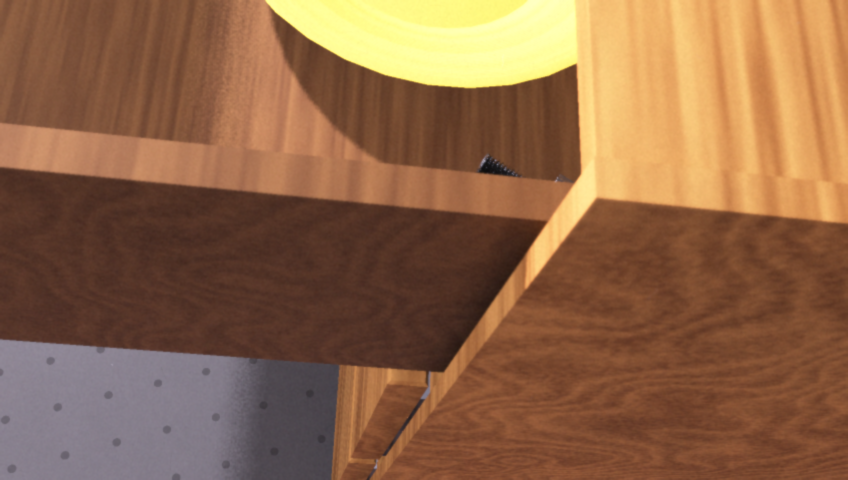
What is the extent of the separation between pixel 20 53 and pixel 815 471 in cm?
29.1

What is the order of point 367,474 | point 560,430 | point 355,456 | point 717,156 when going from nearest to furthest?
point 717,156 → point 560,430 → point 355,456 → point 367,474

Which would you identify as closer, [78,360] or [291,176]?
[291,176]

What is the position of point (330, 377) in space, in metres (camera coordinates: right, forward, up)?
(-0.055, 0.532, -0.081)

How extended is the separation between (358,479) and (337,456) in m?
0.041

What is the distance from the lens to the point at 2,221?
166 mm

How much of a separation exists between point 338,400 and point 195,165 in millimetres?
366

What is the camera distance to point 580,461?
308mm

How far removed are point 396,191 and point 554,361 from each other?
0.064m

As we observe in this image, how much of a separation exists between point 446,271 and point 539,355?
30 millimetres

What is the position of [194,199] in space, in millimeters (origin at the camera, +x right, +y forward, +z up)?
(-39, 155, 7)

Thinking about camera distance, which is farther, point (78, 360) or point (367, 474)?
point (78, 360)

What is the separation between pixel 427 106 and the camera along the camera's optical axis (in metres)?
0.283

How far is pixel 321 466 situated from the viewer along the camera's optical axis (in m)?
0.511

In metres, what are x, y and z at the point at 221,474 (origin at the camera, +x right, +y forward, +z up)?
(-0.112, 0.501, -0.130)

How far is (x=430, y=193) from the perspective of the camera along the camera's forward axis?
0.157 metres

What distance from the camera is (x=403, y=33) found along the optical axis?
28.1cm

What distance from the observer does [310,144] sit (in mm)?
271

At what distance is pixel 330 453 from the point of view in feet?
1.688

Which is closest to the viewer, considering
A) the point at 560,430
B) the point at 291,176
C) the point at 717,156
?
the point at 717,156

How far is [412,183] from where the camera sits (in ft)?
0.515

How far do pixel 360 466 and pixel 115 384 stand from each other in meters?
0.190
